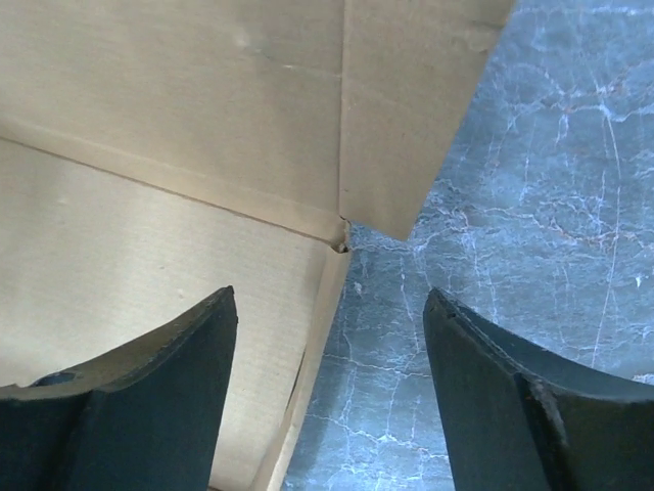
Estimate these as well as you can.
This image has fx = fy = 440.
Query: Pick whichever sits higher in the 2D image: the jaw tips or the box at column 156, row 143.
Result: The box at column 156, row 143
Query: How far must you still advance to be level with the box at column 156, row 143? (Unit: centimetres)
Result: 4.5cm
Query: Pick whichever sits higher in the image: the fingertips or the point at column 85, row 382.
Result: The fingertips
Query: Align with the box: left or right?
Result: Left
